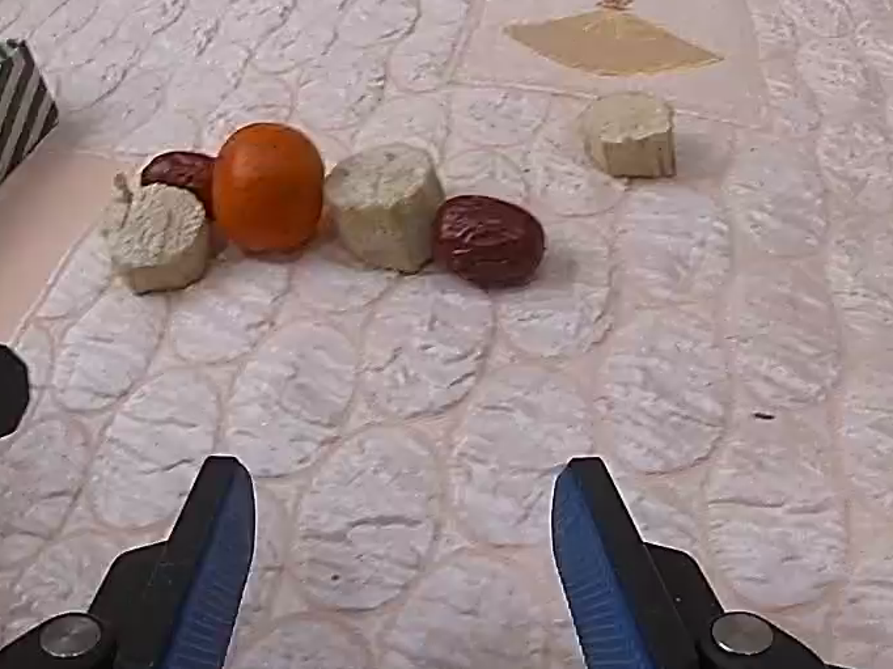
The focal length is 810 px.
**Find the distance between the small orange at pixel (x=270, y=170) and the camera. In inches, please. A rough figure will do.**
8 in

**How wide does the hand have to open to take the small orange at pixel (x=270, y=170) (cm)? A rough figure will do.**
3 cm

